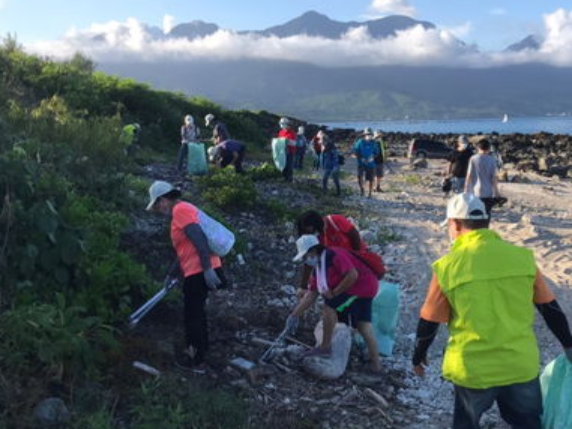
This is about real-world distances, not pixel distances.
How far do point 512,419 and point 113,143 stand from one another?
9.64 meters

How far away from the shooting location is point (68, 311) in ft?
16.6

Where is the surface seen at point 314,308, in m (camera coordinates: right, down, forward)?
(0.36, 1.16, 8.20)

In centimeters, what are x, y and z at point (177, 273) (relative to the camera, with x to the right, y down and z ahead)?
(-100, 56, 634)

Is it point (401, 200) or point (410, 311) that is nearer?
point (410, 311)

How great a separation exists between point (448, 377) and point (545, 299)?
2.40ft

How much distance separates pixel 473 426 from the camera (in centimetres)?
386

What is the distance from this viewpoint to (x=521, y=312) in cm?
365

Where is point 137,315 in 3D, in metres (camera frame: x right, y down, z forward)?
(-1.33, 0.92, 6.14)

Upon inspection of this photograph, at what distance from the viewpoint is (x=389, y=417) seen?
17.8ft

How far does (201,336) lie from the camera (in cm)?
585

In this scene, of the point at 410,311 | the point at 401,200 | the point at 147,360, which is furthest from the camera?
the point at 401,200

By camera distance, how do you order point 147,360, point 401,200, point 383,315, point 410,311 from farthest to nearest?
point 401,200
point 410,311
point 383,315
point 147,360

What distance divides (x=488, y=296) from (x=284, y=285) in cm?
537

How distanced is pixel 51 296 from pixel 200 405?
173 cm

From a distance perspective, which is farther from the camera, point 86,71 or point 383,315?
point 86,71

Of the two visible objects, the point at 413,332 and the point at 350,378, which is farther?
the point at 413,332

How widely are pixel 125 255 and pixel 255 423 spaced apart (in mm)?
2521

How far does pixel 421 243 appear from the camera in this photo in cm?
1171

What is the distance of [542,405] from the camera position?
3842 mm

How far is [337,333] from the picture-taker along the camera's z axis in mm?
6168

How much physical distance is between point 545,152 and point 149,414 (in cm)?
3690

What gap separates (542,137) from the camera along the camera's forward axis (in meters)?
45.8
